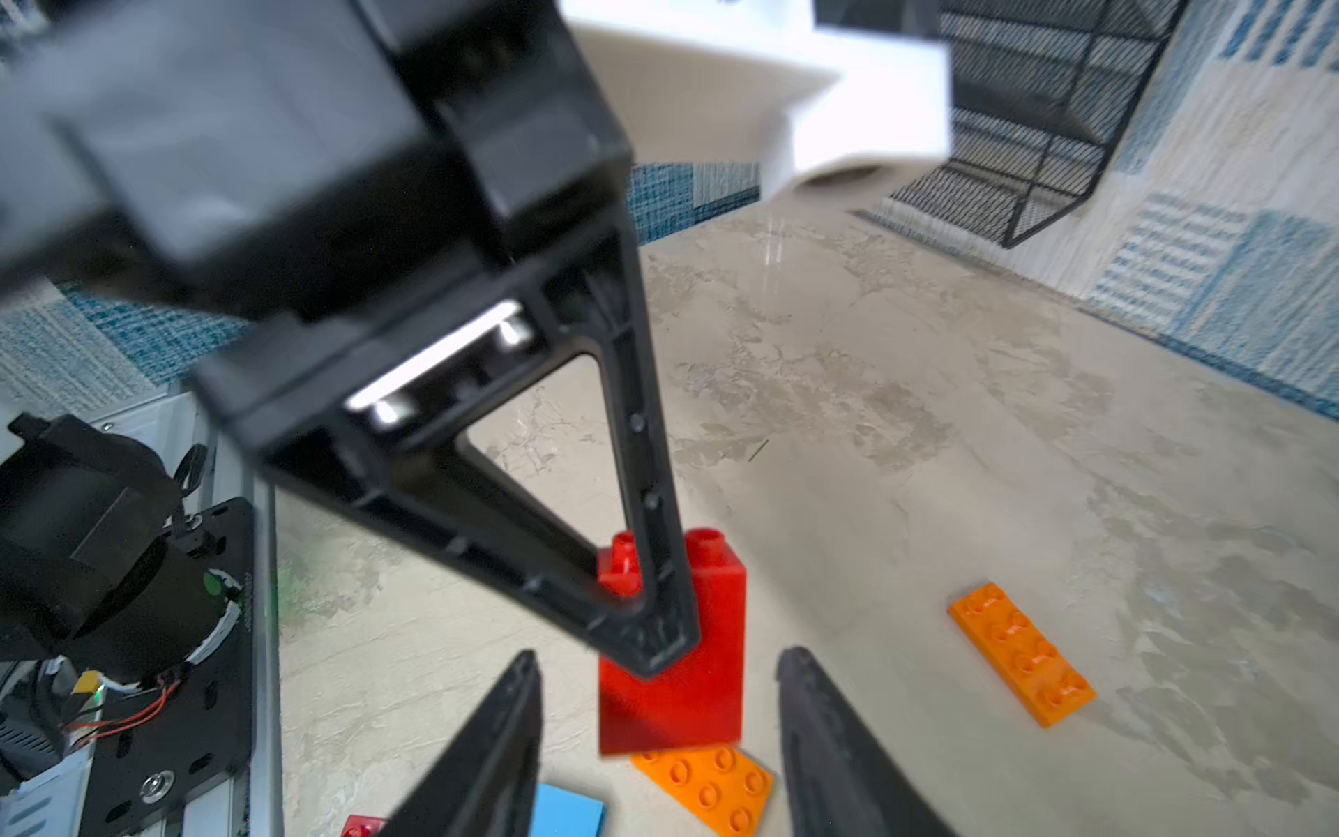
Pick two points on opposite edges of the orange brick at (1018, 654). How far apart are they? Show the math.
Real size ≈ 3.4 cm
Edges: (997, 672), (1042, 635)
Size in pixels = √((1042 - 997)² + (672 - 635)²) = 58 px
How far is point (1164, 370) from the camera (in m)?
0.403
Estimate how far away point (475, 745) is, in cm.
7.0
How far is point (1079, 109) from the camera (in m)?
0.416
